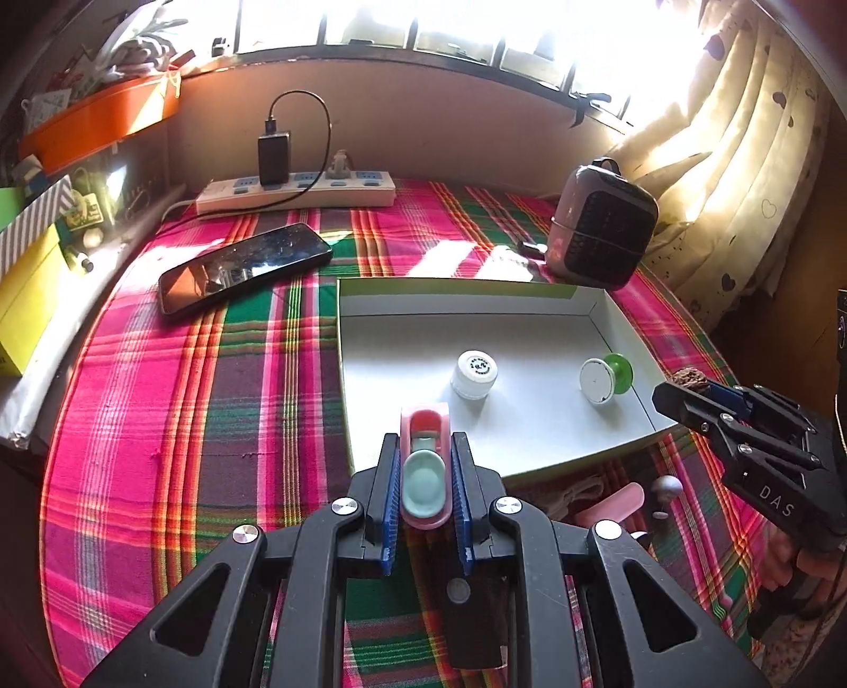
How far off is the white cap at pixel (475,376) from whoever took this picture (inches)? 7.8
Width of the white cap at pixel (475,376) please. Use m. 0.026
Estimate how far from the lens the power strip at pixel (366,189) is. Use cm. 35.2
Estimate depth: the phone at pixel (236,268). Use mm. 239
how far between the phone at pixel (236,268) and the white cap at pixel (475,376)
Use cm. 21.5
